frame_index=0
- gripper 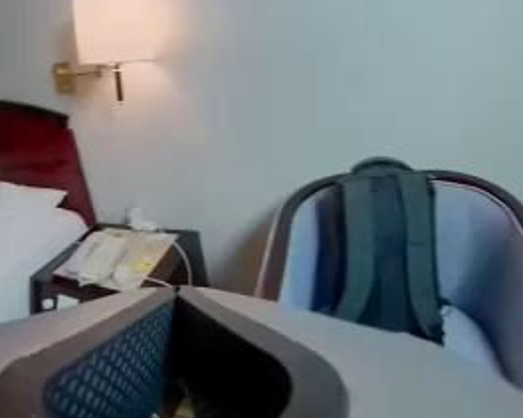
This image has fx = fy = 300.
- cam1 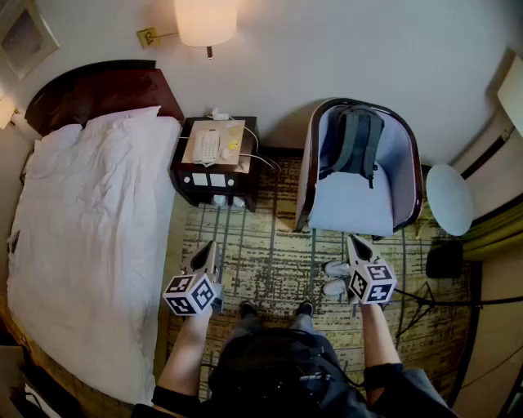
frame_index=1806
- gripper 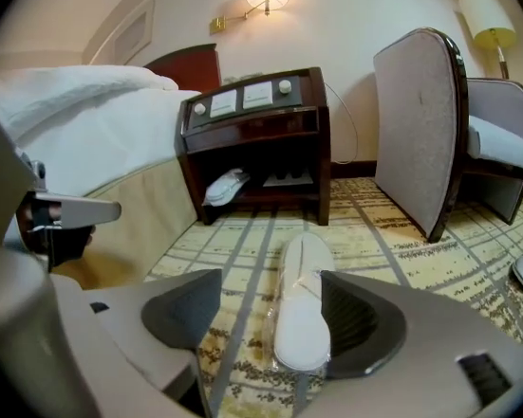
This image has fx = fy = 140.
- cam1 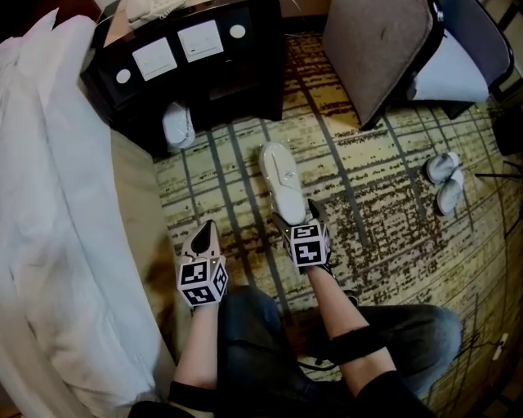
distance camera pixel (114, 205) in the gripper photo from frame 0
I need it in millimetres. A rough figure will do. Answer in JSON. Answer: {"value_mm": 1216}
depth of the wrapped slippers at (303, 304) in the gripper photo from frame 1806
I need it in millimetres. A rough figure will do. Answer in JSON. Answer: {"value_mm": 209}
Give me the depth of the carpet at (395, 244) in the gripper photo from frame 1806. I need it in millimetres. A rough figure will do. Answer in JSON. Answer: {"value_mm": 312}
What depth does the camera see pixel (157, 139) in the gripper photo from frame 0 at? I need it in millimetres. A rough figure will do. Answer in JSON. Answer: {"value_mm": 1033}
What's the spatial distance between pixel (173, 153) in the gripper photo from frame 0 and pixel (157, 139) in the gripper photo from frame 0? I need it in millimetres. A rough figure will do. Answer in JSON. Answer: {"value_mm": 80}
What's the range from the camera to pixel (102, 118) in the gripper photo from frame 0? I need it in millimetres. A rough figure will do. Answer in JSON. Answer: {"value_mm": 1024}
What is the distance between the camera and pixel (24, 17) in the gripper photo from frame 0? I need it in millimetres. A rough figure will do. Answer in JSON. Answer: {"value_mm": 836}
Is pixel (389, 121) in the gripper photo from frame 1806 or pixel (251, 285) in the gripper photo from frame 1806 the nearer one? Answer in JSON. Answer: {"value": "pixel (251, 285) in the gripper photo from frame 1806"}
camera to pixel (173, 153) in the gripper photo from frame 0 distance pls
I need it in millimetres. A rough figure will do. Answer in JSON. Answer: {"value_mm": 1050}
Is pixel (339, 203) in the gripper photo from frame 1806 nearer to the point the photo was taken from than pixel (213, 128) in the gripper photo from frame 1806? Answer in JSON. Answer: {"value": false}
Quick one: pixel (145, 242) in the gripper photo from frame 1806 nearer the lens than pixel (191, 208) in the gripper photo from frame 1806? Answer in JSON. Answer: {"value": true}
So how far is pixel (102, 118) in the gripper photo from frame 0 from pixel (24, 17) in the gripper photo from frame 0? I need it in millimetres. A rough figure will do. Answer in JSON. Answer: {"value_mm": 622}
